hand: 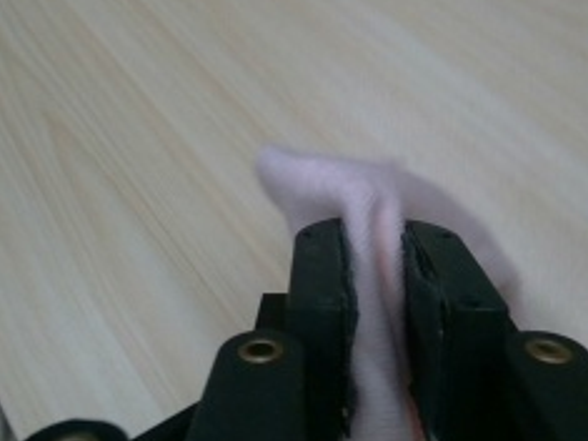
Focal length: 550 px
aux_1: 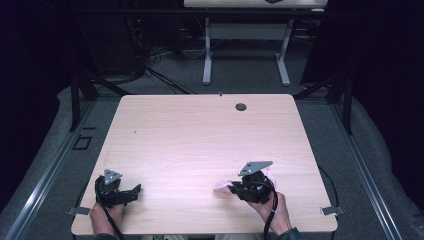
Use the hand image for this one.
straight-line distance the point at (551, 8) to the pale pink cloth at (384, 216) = 0.181 m.
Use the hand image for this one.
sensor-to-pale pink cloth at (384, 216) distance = 0.096 m.
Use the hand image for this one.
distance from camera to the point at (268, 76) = 0.233 m.
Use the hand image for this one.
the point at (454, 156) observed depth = 0.201 m.
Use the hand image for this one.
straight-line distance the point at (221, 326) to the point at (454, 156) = 0.105 m.
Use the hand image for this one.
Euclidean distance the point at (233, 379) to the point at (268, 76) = 0.188 m.
